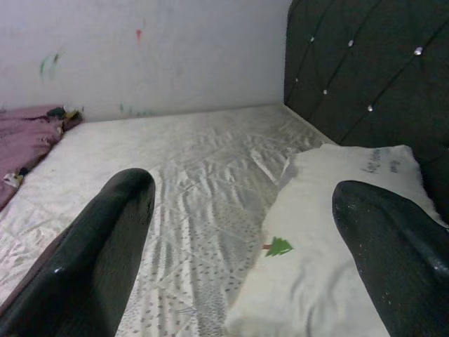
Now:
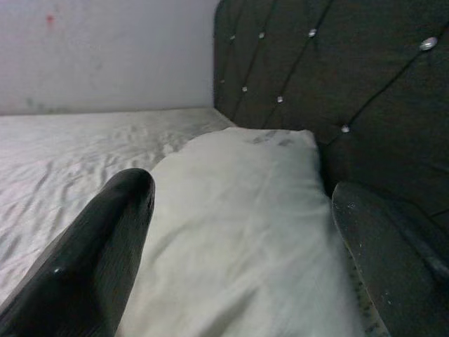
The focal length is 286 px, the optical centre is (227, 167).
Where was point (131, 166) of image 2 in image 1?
[230, 174]
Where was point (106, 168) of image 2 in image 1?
[209, 177]
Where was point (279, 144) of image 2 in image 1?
[391, 170]
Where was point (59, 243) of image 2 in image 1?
on the gripper
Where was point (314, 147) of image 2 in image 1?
[416, 165]
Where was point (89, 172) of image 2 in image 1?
[196, 181]
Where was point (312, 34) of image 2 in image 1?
[418, 52]
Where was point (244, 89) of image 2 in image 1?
[325, 92]
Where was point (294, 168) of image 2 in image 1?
[415, 199]
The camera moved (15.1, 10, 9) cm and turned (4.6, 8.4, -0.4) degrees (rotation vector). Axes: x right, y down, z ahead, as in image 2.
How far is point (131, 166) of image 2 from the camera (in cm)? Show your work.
Match in image 1: (230, 174)
Lens distortion: small
With the camera's turn undone = (230, 174) rotated by (-4.6, -8.4, 0.4) degrees = (188, 197)
Parallax in x = 188 - 131 = 57 px
Pixels from centre = 188 - 227 = -39 px
Depth = (focal length * move right - pixels from centre * move ahead) / parallax = (286 * 15.1 - (-39) * 9) / 57 = (4318.6 - (-351)) / 57 = 4669.6 / 57 = 81.9 cm
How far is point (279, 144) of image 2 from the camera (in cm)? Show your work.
Match in image 1: (391, 170)
Lens distortion: small
With the camera's turn undone = (391, 170) rotated by (-4.6, -8.4, 0.4) degrees = (340, 193)
Parallax in x = 340 - 279 = 61 px
Pixels from centre = 340 - 227 = 113 px
Depth = (focal length * move right - pixels from centre * move ahead) / parallax = (286 * 15.1 - 113 * 9) / 61 = (4318.6 - 1017) / 61 = 3301.6 / 61 = 54.1 cm
